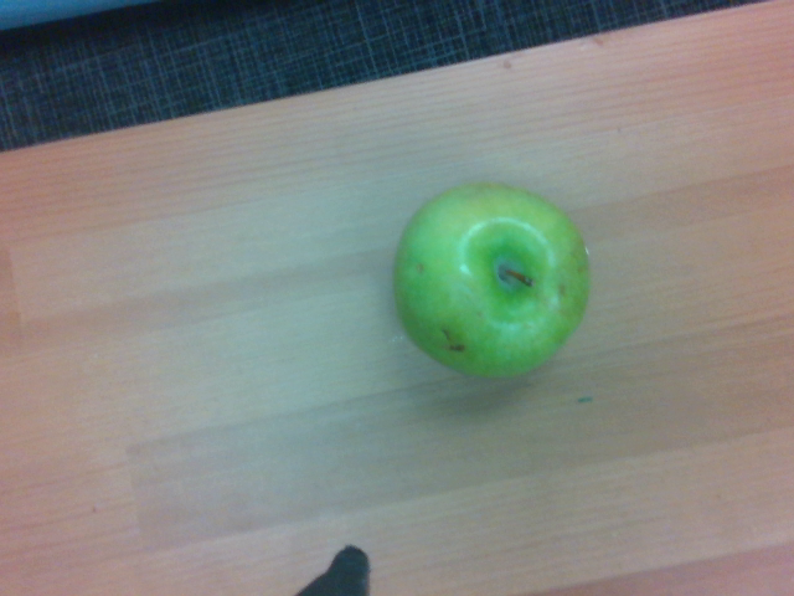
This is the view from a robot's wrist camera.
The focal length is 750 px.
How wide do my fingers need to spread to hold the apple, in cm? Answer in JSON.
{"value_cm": 7.0}
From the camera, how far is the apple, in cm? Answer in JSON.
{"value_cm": 25.9}
